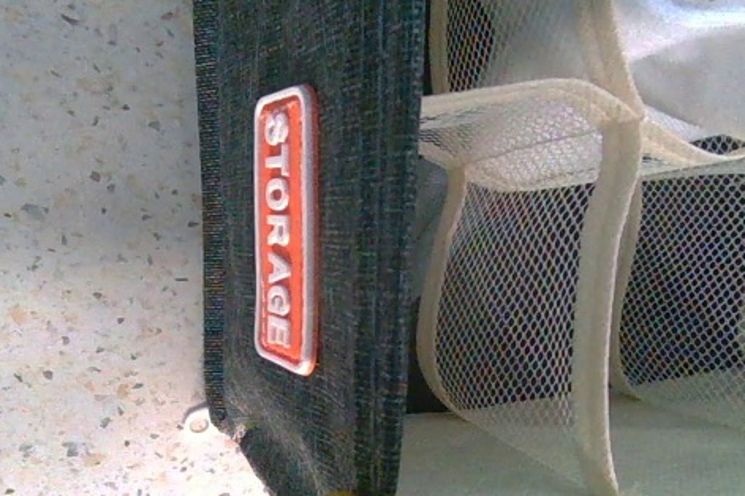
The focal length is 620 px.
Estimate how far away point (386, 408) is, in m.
0.082
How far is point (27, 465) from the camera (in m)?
0.156
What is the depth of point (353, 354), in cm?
8.9
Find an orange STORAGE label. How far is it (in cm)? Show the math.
Position in the image: (288, 112)
Endpoints: (286, 90), (286, 367)
Size in the image = 367 - 90 = 277 px
Physical size ≈ 4.9 cm
Depth = focal length × physical size / size in the image = 620 × 4.9 / 277 = 11.0 cm
